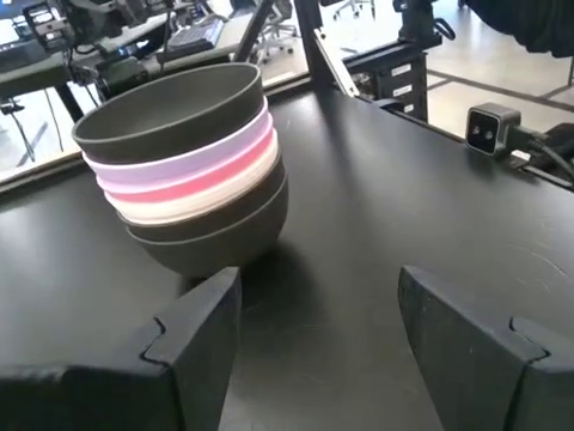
> Which one's nearer, the spot at pixel (561,231) or the spot at pixel (464,62)? Reply in plain English.
Going with the spot at pixel (561,231).
> Find the distance between the spot at pixel (276,266) and the camera. Reply in plain English.
36.1 centimeters, roughly.
> how far away is the spot at pixel (490,388) from the camera in this shot
Reply in plain English.
About 6.6 centimeters.
> Which object lies further away from the lens, the spot at pixel (318,291) or the spot at pixel (566,351)? Reply in plain English.
The spot at pixel (318,291), by depth.
> Please report the distance between the lens and the spot at pixel (11,53). Reply in plain English.
It's 112.4 centimeters away.
> Give an estimate of the distance between the spot at pixel (490,388) and the spot at pixel (11,53). Reply in plain English.
They're about 144.2 centimeters apart.
